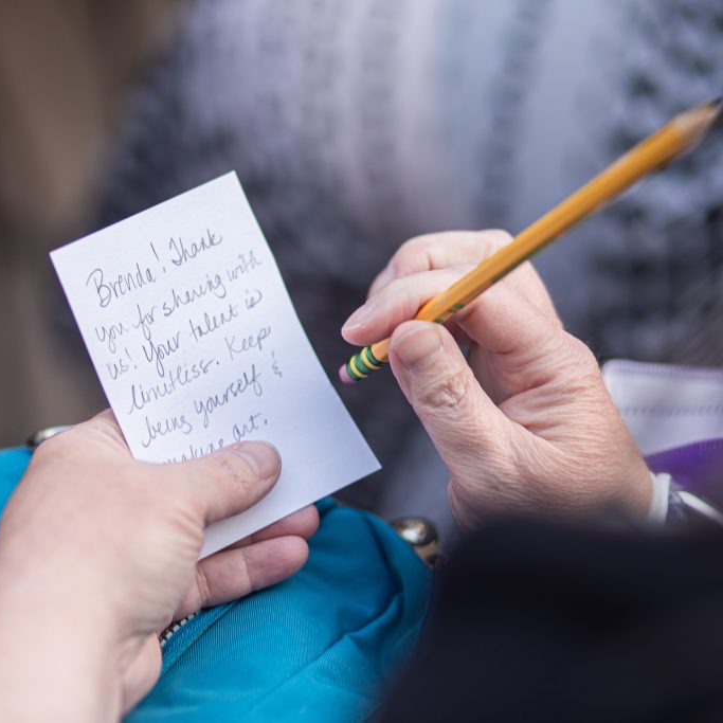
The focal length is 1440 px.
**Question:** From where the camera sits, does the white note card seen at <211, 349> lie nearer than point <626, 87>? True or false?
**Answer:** True.

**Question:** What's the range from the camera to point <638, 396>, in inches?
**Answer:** 20.1 inches.

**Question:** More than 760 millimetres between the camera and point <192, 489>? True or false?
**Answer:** False.

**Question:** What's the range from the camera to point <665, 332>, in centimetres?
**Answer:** 57.3 centimetres.

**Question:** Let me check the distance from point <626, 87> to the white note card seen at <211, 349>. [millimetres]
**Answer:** 232 millimetres.

